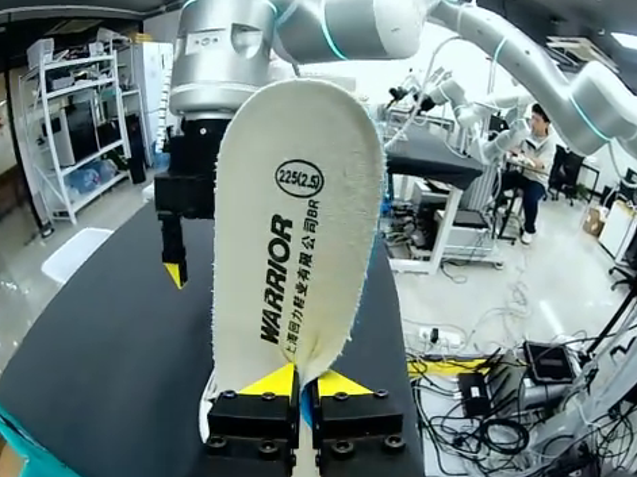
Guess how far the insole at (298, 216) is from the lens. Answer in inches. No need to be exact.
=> 4in
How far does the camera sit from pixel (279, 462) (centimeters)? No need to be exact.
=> 6cm
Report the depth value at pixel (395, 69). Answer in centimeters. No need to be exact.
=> 389cm
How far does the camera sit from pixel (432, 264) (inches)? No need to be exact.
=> 68in
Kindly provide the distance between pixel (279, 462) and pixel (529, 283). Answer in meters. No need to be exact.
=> 2.35m
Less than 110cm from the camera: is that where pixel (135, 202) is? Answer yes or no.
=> No
